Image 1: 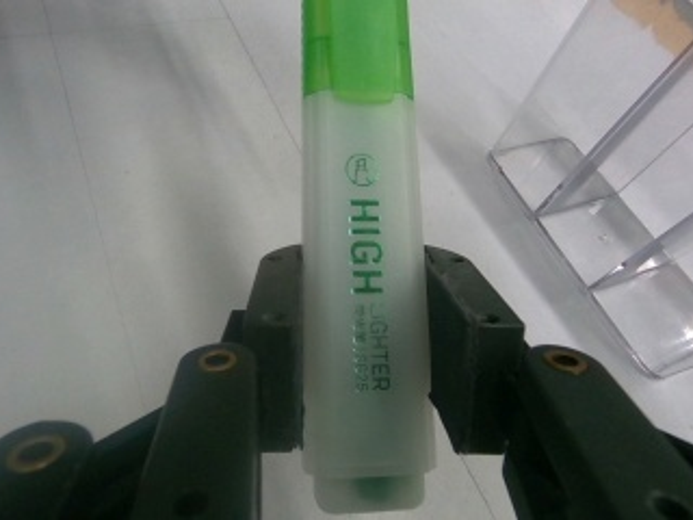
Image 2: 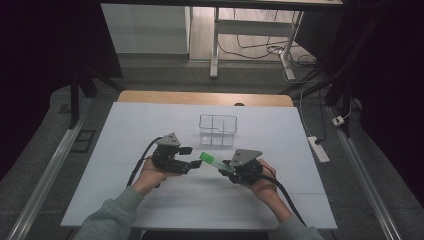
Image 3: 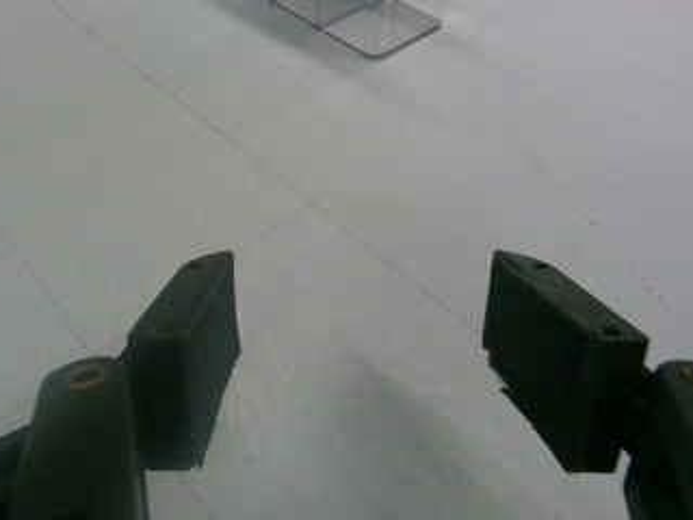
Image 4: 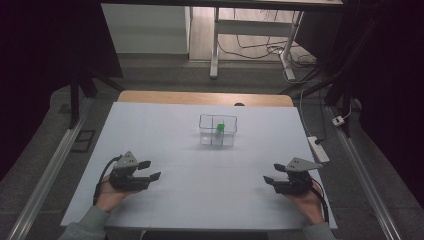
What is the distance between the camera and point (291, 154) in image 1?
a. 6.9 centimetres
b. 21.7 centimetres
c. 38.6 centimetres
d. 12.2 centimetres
b
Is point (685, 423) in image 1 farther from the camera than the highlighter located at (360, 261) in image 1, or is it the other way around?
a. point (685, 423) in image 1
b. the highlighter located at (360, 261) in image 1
a
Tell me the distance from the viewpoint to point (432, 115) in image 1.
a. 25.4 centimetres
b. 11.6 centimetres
a
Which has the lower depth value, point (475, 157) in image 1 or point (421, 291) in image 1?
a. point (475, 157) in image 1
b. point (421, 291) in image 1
b
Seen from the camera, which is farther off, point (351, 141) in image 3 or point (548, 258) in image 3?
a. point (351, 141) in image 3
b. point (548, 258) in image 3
a
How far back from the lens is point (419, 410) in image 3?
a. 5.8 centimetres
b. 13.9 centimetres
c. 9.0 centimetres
b
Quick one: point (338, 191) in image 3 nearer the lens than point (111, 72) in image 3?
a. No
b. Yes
b
